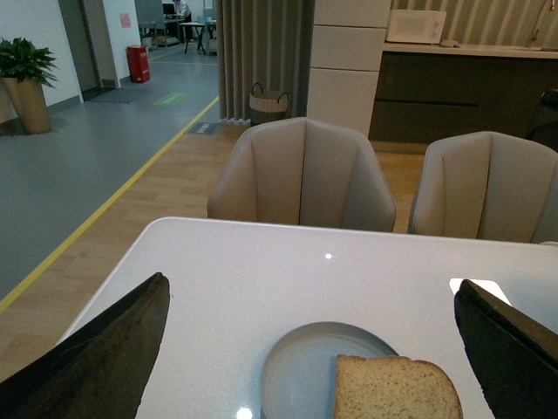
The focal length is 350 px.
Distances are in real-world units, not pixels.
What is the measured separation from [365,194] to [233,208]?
32.8 cm

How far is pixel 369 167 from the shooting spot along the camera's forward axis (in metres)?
0.85

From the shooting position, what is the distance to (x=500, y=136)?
2.870ft

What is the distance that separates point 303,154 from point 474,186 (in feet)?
1.43

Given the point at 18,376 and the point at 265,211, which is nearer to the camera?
the point at 18,376

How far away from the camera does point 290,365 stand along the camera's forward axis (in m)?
0.47

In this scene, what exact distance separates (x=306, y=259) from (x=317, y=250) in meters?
0.04

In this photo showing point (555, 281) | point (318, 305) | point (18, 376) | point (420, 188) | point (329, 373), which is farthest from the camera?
point (420, 188)

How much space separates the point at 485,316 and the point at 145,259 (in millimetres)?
688

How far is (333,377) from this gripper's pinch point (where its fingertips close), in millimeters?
403

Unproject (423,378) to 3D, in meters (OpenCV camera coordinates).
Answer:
(0.171, 0.194, 0.409)

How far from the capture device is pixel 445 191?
0.85 m

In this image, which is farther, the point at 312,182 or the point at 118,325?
the point at 312,182

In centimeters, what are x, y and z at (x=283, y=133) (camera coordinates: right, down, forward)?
(1.3, -20.6, 88.4)

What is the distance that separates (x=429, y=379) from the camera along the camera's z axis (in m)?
0.41

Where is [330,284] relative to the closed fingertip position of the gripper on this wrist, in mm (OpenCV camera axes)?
(85, 106, 534)

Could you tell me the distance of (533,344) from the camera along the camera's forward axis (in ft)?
0.24

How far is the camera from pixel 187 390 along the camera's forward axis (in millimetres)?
445

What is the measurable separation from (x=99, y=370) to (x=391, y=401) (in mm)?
407

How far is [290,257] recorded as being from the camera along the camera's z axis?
2.344ft

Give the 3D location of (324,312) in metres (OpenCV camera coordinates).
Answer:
(0.076, 0.161, 0.568)

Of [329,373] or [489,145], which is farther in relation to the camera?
[489,145]

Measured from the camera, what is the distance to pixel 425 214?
32.10 inches

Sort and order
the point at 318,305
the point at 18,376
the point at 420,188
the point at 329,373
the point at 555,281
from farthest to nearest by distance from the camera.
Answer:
the point at 420,188, the point at 555,281, the point at 318,305, the point at 329,373, the point at 18,376

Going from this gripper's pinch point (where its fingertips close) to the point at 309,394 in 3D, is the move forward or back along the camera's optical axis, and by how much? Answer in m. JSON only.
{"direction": "forward", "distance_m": 0.330}

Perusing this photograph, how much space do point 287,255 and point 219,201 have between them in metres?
0.24

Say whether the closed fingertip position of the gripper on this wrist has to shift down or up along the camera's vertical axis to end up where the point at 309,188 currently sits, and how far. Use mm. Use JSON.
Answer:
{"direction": "up", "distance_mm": 90}
